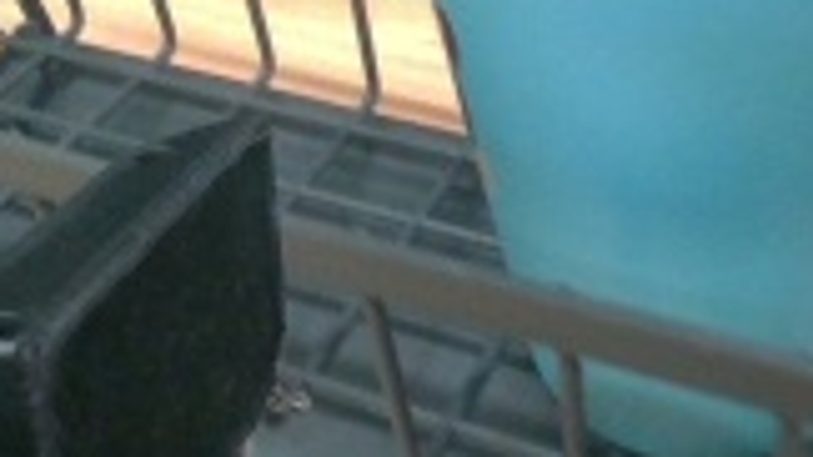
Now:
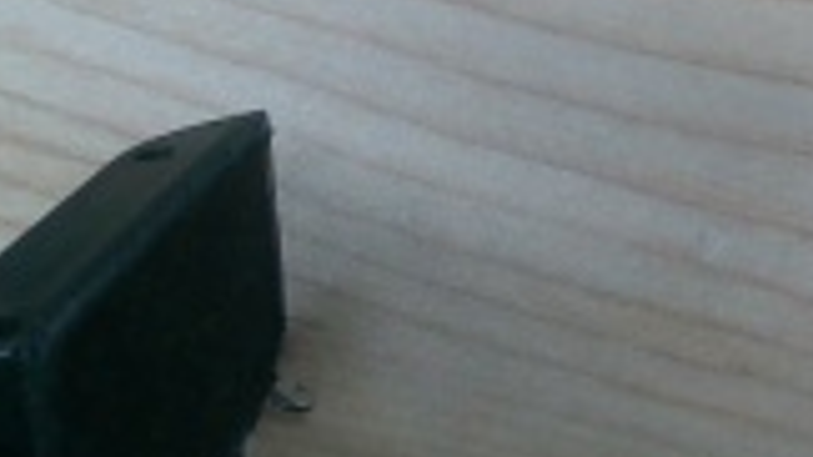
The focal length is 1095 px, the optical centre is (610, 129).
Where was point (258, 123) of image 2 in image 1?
on the gripper
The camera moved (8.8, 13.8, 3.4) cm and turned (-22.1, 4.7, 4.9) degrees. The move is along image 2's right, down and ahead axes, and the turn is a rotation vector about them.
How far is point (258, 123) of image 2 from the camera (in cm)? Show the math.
Same point in image 1: it moves with the camera, so can't triangulate
Depth by eye: about 8.6 cm
